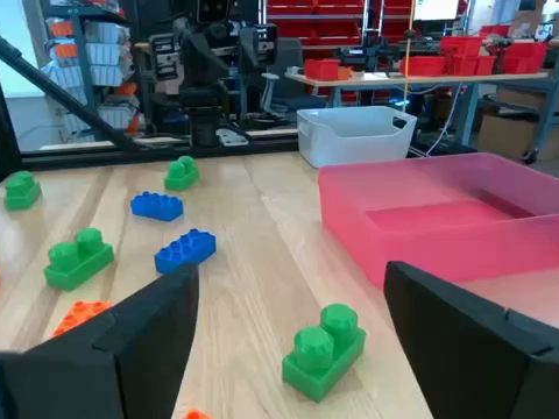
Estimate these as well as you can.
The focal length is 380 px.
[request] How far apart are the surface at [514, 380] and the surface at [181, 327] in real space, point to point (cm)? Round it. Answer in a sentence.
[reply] The vector from the surface at [514, 380] to the surface at [181, 327] has a length of 7 cm.
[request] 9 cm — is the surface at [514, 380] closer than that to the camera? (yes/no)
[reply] yes
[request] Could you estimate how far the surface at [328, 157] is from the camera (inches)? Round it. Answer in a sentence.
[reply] Measured from the camera, the surface at [328, 157] is 25 in away.
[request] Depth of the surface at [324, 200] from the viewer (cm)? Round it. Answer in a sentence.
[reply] The estimated depth of the surface at [324, 200] from the camera is 45 cm.
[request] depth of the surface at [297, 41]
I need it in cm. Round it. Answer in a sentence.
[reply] Looking through the camera, the surface at [297, 41] is about 322 cm away.
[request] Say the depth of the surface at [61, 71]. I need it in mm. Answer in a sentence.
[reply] The surface at [61, 71] sits 2309 mm from the camera.
